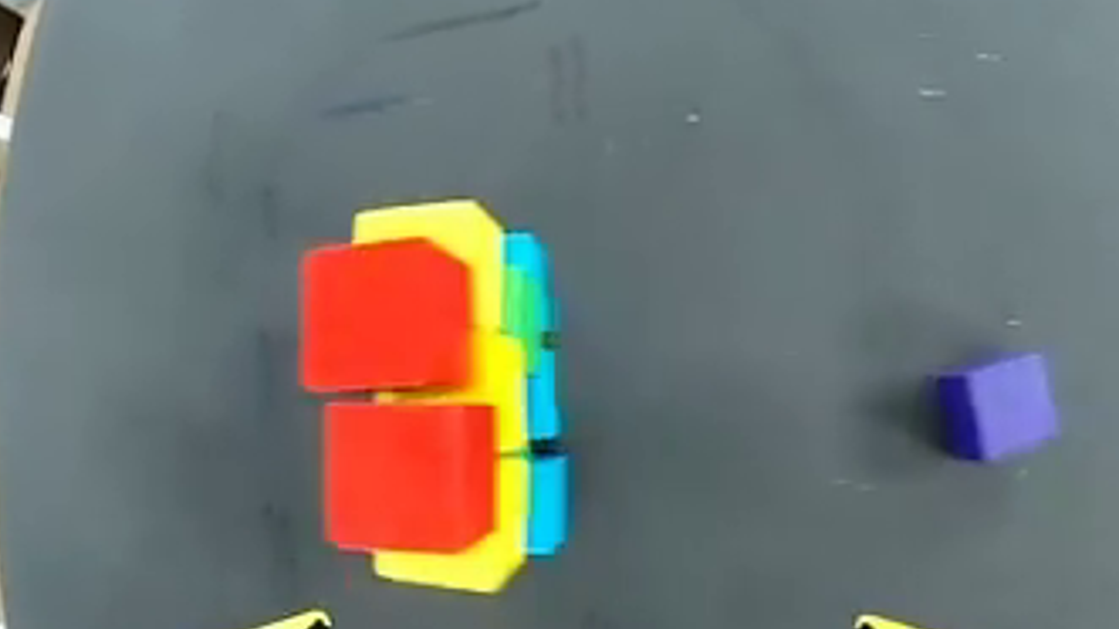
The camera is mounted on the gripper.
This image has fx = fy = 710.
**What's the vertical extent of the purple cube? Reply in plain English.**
I'd say 1.2 inches.

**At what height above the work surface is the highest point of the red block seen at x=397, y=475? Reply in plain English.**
It reaches 4.7 inches.

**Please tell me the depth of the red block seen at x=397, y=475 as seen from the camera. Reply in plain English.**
Around 5.3 inches.

